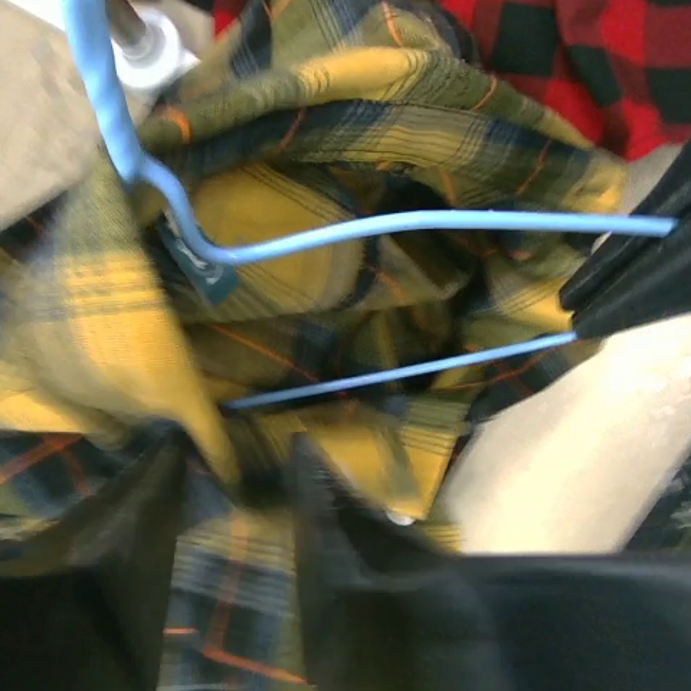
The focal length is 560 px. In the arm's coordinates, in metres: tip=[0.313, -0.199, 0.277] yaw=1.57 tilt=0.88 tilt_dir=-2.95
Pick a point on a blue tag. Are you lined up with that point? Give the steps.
Blue tag: pixel (213, 281)
Going straight down, the gripper lands at: (300, 410)
Error right in the picture ≈ -0.014 m
Error up in the picture ≈ 0.047 m
Picture right, in the arm's axes = (cos(yaw), sin(yaw)) = (cos(1.57), sin(1.57)) = (0.001, 1.000)
Picture up, in the arm's axes = (-sin(yaw), cos(yaw)) = (-1.000, 0.001)
Move = error right · picture right + error up · picture up = -0.014 · (0.001, 1.000) + 0.047 · (-1.000, 0.001) = (-0.047, -0.014) m
New position = tip + move = (0.313, -0.199) + (-0.047, -0.014) = (0.266, -0.213) m
Distance to move = √((-0.047)² + (-0.014)²) = 0.049 m
Lined up (within 0.02 m)? 0.049 ≥ 0.02, so no
